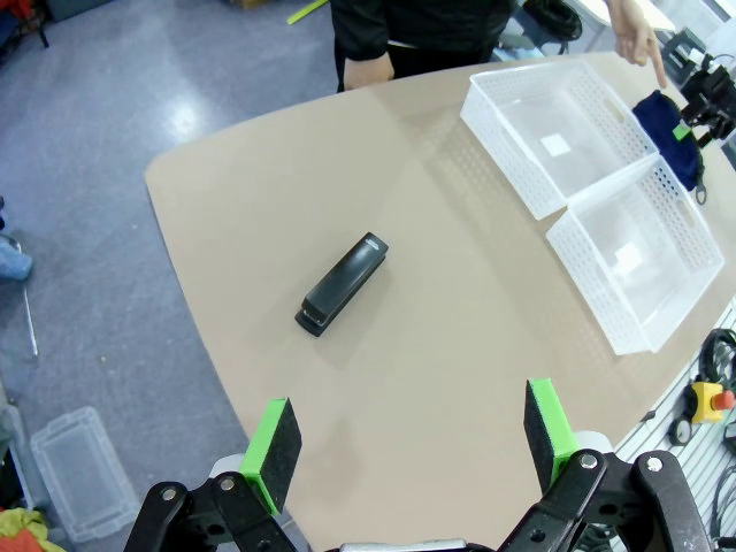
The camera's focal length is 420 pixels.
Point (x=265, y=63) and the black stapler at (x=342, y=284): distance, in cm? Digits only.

176.9

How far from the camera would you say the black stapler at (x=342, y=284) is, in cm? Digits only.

39.3

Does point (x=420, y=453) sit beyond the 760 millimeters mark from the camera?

no

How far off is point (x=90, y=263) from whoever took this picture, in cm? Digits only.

128.3

